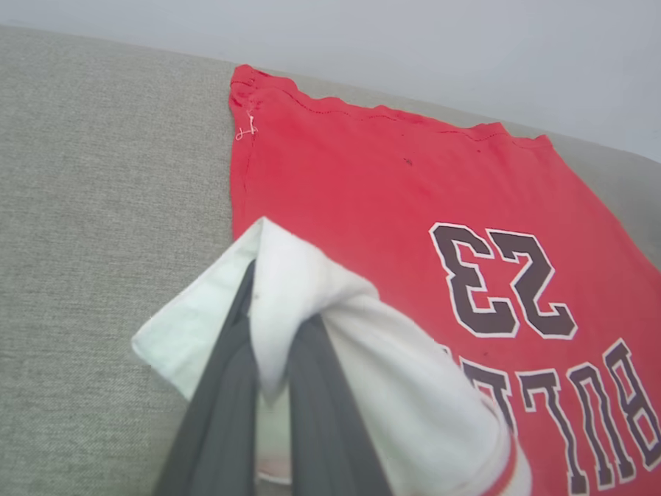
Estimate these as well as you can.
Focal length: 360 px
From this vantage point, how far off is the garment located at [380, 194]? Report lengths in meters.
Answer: 0.268 m.
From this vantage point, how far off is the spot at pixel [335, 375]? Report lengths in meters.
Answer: 0.068 m.
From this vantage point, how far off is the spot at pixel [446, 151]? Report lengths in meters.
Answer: 0.341 m.
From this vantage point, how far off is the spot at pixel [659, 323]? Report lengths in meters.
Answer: 0.280 m.
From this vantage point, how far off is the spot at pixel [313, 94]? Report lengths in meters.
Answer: 0.345 m.
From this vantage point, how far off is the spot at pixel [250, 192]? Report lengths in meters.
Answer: 0.228 m.
